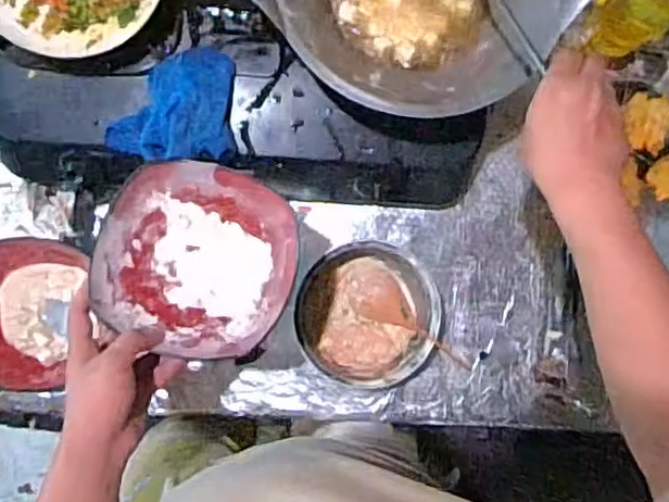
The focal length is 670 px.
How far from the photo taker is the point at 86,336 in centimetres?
59.7

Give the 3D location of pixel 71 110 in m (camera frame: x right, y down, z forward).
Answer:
(-0.303, -0.162, 0.790)

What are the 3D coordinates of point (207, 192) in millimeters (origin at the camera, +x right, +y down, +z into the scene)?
(-127, -58, 683)

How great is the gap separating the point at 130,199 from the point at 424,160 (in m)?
0.348

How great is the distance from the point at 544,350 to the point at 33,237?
693 mm

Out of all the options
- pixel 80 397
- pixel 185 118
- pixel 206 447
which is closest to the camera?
pixel 80 397

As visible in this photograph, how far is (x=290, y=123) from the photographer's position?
2.604 feet

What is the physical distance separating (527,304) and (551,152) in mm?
447

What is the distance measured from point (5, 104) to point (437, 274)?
1.869 feet

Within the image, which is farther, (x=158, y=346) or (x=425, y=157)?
(x=425, y=157)

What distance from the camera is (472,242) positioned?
91.7 centimetres

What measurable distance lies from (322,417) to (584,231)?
51.2 cm

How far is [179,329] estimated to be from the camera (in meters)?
0.657

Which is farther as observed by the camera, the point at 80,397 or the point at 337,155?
the point at 337,155

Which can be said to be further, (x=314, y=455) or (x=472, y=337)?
(x=472, y=337)

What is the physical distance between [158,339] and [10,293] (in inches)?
13.12

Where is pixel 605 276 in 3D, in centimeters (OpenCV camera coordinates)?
(20.3, 1.9, 49.5)

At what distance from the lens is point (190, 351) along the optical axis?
2.095ft

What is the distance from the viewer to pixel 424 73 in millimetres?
736

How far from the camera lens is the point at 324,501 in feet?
1.311

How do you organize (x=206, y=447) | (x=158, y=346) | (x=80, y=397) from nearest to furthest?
(x=80, y=397)
(x=158, y=346)
(x=206, y=447)

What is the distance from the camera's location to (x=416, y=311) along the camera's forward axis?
2.894 feet

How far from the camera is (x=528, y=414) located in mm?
915
